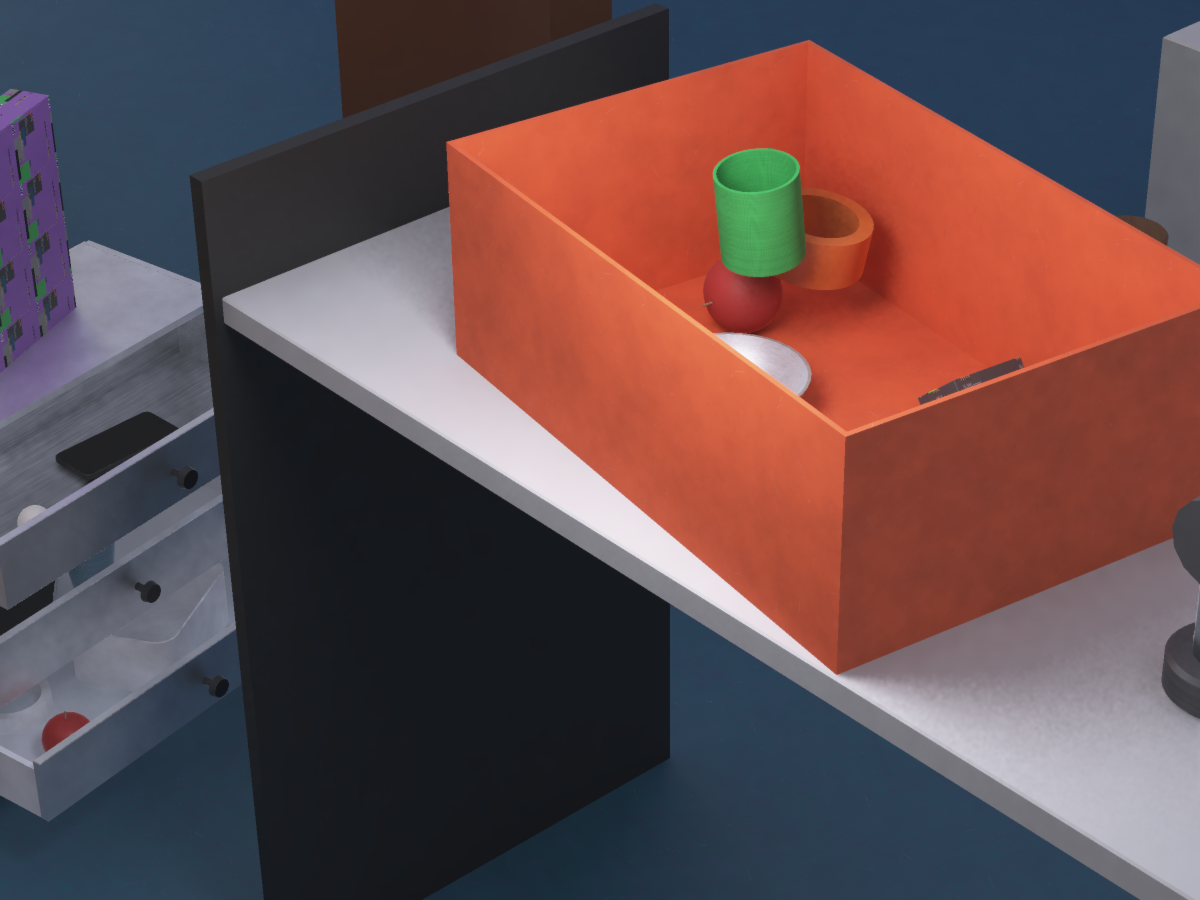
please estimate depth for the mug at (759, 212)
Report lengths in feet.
8.1 ft.
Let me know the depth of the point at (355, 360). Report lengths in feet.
8.6 ft.
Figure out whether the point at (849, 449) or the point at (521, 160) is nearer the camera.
The point at (849, 449).
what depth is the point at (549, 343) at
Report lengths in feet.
8.1 ft.
